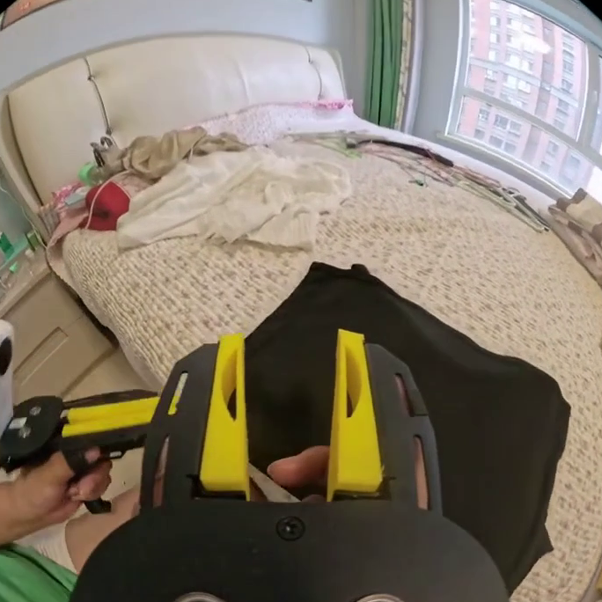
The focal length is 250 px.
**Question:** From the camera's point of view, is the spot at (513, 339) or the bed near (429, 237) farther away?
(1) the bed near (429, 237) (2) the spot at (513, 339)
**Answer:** (1) the bed near (429, 237)

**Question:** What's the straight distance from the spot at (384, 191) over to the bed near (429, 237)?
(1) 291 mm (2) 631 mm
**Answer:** (1) 291 mm

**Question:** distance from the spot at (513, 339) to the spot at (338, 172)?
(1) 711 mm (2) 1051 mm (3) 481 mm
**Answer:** (1) 711 mm

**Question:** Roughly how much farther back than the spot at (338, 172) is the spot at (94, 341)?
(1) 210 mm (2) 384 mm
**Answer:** (1) 210 mm

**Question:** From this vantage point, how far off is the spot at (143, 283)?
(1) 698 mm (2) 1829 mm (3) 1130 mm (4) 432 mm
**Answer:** (4) 432 mm

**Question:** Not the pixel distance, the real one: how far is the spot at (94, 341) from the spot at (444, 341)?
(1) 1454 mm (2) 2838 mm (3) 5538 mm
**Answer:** (1) 1454 mm

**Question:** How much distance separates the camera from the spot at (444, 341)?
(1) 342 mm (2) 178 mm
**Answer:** (1) 342 mm

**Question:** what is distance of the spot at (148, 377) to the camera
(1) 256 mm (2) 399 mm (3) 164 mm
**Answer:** (2) 399 mm

